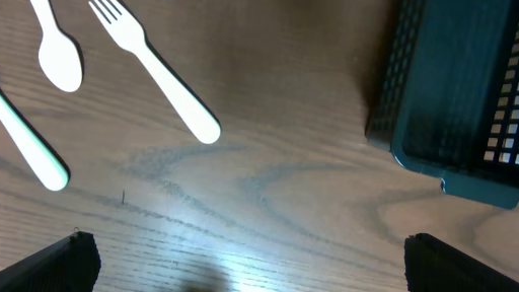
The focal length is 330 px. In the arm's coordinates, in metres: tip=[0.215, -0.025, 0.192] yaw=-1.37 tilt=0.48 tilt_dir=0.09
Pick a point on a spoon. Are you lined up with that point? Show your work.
Spoon: at (60, 63)
Going straight down, the gripper lands at: (232, 175)
Gap right in the image ≈ -0.154 m
Gap up in the image ≈ 0.099 m
Image right, in the arm's axes = (cos(yaw), sin(yaw)) = (cos(-1.37), sin(-1.37)) = (0.199, -0.980)
Image up, in the arm's axes = (-sin(yaw), cos(yaw)) = (0.980, 0.199)
Move = gap right * image right + gap up * image up = -0.154 * (0.199, -0.980) + 0.099 * (0.980, 0.199) = (0.066, 0.171) m
Goal = tip + move = (0.215, -0.025) + (0.066, 0.171) = (0.281, 0.146) m
Distance to move = sqrt(0.066^2 + 0.171^2) = 0.183 m
Lined up (within 0.02 m)? 0.183 >= 0.02, so no
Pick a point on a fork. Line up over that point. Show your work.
Fork: at (124, 27)
Going straight down, the gripper lands at: (232, 175)
Gap right in the image ≈ -0.098 m
Gap up in the image ≈ 0.130 m
Image right, in the arm's axes = (cos(yaw), sin(yaw)) = (cos(-1.37), sin(-1.37)) = (0.199, -0.980)
Image up, in the arm's axes = (-sin(yaw), cos(yaw)) = (0.980, 0.199)
Move = gap right * image right + gap up * image up = -0.098 * (0.199, -0.980) + 0.130 * (0.980, 0.199) = (0.108, 0.122) m
Goal = tip + move = (0.215, -0.025) + (0.108, 0.122) = (0.323, 0.097) m
Distance to move = sqrt(0.108^2 + 0.122^2) = 0.163 m
Lined up before moving (within 0.02 m)? 0.163 >= 0.02, so no
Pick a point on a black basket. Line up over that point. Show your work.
Black basket: at (468, 120)
Going straight down, the gripper lands at: (232, 175)
Gap right in the image ≈ 0.217 m
Gap up in the image ≈ 0.052 m
Image right, in the arm's axes = (cos(yaw), sin(yaw)) = (cos(-1.37), sin(-1.37)) = (0.199, -0.980)
Image up, in the arm's axes = (-sin(yaw), cos(yaw)) = (0.980, 0.199)
Move = gap right * image right + gap up * image up = 0.217 * (0.199, -0.980) + 0.052 * (0.980, 0.199) = (0.094, -0.202) m
Goal = tip + move = (0.215, -0.025) + (0.094, -0.202) = (0.309, -0.227) m
Distance to move = sqrt(0.094^2 + (-0.202)^2) = 0.223 m
Lined up before moving (within 0.02 m)? 0.223 >= 0.02, so no
